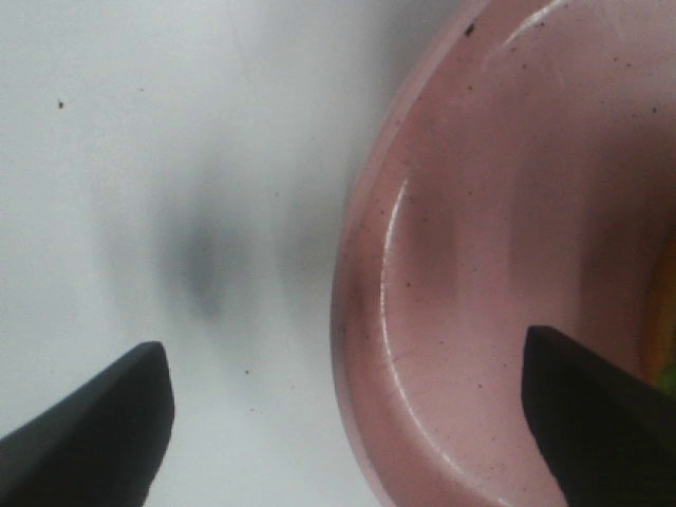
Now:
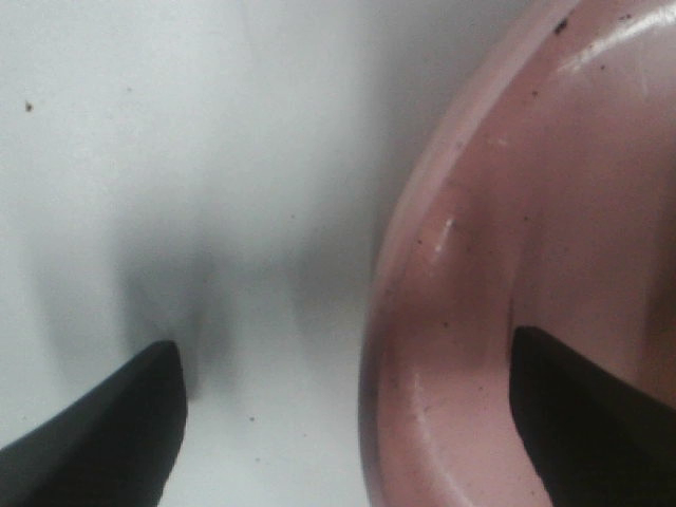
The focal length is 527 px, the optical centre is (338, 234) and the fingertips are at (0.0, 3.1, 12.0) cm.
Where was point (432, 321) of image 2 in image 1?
[395, 282]
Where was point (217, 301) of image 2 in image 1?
[215, 268]
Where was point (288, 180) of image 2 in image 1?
[272, 164]
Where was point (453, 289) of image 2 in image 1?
[411, 254]
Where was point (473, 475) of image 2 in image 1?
[440, 420]
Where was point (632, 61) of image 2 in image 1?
[548, 62]
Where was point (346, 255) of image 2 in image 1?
[322, 227]
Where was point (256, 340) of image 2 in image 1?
[248, 303]
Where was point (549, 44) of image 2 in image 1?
[463, 45]
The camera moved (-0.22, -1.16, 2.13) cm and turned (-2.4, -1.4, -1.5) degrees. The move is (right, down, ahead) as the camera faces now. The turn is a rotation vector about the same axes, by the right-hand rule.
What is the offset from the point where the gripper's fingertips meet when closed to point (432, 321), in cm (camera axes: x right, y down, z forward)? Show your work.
Same point in image 1: (395, 282)
Lens distortion: small
With the camera's turn undone = (395, 282) rotated by (2.4, 1.4, 1.5) degrees = (407, 262)
Disparity in y = 262 - 321 = -59 px
Pixels from centre = 262 - 234 = 28 px
Depth = (focal length * move down - pixels from centre * move ahead) / disparity = (527 * (-1.16) - 28 * 2.13) / (-59) = (-611.32 - 59.64) / (-59) = -670.96 / (-59) = 11.4 cm
Right of the camera = (x - centre x) * depth / focal length = (432 - 338) * 11.4 / 527 = 2.0 cm
Down from the camera = (y - centre y) * depth / focal length = (321 - 234) * 11.4 / 527 = 1.9 cm
Offset = (right, down, depth) - fingertips = (2.0, 1.9, 11.4) - (0.0, 3.1, 12.0) = (2.0, -1.2, -0.6) cm
Between the fingers? maybe
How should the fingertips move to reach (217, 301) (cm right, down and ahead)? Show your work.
Same point in image 1: (215, 268)
Lens distortion: small
With the camera's turn undone = (215, 268) rotated by (2.4, 1.4, 1.5) degrees = (228, 243)
Disparity in y = 243 - 301 = -58 px
Pixels from centre = 243 - 234 = 9 px
Depth = (focal length * move down - pixels from centre * move ahead) / disparity = (527 * (-1.16) - 9 * 2.13) / (-58) = (-611.32 - 19.17) / (-58) = -630.49 / (-58) = 10.9 cm
Right of the camera = (x - centre x) * depth / focal length = (217 - 338) * 10.9 / 527 = -2.5 cm
Down from the camera = (y - centre y) * depth / focal length = (301 - 234) * 10.9 / 527 = 1.4 cm
Offset = (right, down, depth) - fingertips = (-2.5, 1.4, 10.9) - (0.0, 3.1, 12.0) = (-2.5, -1.7, -1.1) cm
Between the fingers? no
